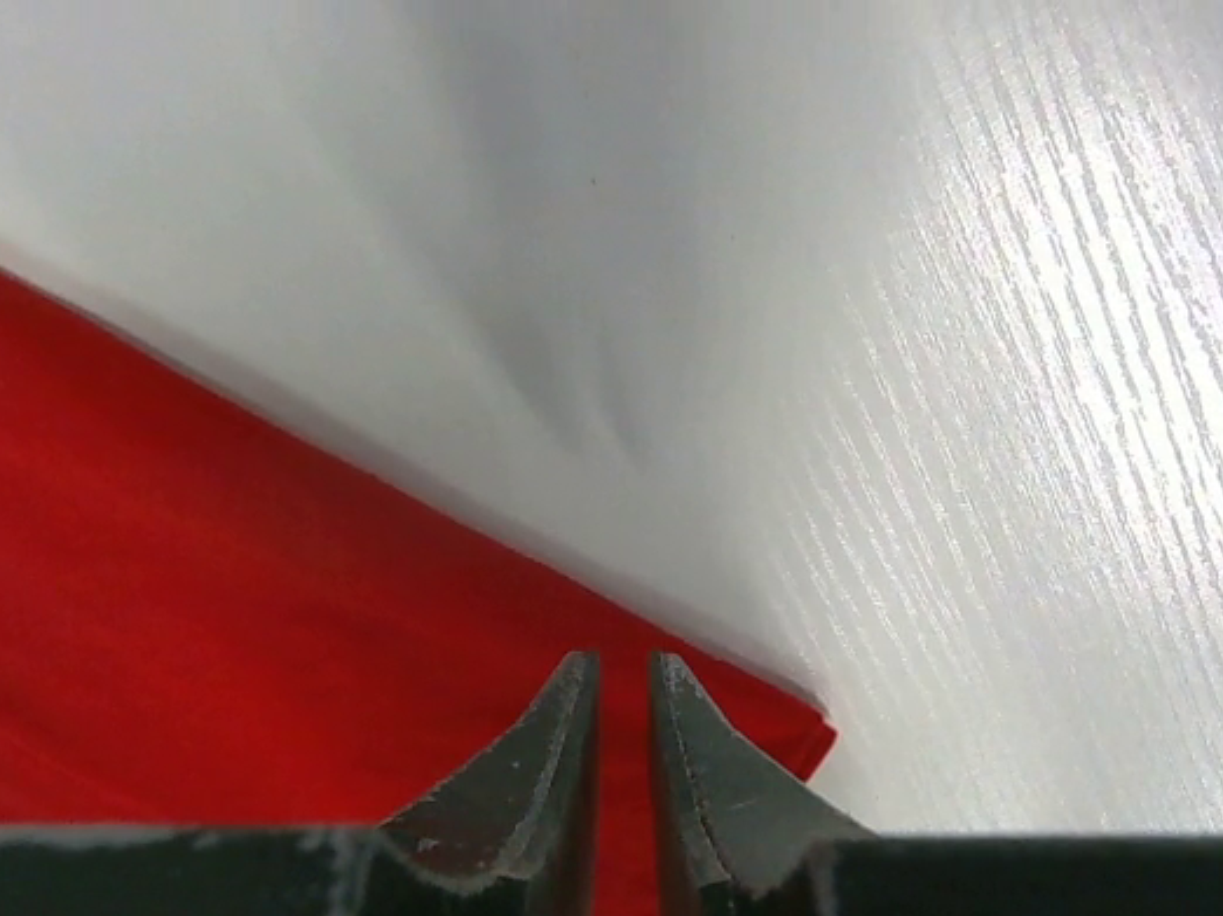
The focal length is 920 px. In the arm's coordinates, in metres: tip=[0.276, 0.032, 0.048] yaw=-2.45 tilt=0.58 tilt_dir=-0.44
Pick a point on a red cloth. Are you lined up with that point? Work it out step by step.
Red cloth: pixel (151, 563)
Going straight down, the gripper lands at: (668, 579)
Offset right in the image ≈ -0.125 m
Offset up in the image ≈ -0.008 m
Image right, in the arm's axes = (cos(yaw), sin(yaw)) = (cos(-2.45), sin(-2.45)) = (-0.770, -0.638)
Image up, in the arm's axes = (-sin(yaw), cos(yaw)) = (0.638, -0.770)
Move = offset right × image right + offset up × image up = -0.125 × (-0.770, -0.638) + (-0.008) × (0.638, -0.770) = (0.091, 0.086) m
Target = tip + move = (0.276, 0.032) + (0.091, 0.086) = (0.367, 0.118) m
Length of the move = √(0.091² + 0.086²) = 0.125 m
Lined up (within 0.02 m)? 0.125 ≥ 0.02, so no
